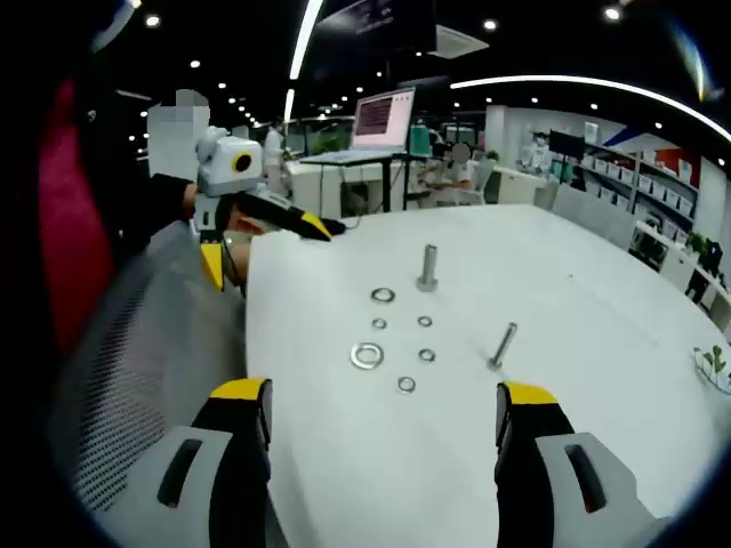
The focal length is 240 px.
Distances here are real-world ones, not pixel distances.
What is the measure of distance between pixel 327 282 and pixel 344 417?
0.220 metres

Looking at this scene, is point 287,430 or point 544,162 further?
point 544,162

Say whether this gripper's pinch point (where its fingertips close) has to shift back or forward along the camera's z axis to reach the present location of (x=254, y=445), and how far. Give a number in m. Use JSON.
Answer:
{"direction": "back", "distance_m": 0.043}

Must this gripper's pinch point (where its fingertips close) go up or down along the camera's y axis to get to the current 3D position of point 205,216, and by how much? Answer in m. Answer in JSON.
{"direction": "up", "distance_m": 0.129}

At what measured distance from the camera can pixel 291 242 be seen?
1.618 ft

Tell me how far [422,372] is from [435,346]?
0.139ft

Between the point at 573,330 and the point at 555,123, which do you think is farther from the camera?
the point at 555,123

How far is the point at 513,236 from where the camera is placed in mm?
584

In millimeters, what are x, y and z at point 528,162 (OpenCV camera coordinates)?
(2742, -2086, 3335)

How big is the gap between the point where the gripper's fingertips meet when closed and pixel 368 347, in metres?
0.143

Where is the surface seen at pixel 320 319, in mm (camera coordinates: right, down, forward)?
(-70, 51, 305)

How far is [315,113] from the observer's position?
12.606 feet

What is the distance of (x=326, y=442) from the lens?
0.172 metres

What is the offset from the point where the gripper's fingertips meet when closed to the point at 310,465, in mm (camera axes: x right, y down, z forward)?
(-58, 92, 27)

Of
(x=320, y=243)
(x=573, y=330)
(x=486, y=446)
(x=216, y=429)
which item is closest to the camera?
(x=216, y=429)

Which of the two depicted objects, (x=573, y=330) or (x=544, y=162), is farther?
(x=544, y=162)

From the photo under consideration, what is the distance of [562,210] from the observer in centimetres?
85.1

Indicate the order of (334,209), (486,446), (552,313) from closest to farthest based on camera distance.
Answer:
(486,446)
(552,313)
(334,209)

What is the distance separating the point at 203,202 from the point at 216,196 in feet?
0.052

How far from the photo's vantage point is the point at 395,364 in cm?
24.9

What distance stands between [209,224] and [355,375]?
0.223 m

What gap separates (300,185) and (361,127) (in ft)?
4.064

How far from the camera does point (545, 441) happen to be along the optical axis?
74 mm

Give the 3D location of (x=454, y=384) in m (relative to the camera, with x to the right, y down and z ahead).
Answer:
(0.082, 0.109, 0.226)

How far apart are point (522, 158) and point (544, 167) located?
470 millimetres

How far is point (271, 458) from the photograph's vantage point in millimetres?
151

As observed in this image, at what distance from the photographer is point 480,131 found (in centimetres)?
373.8
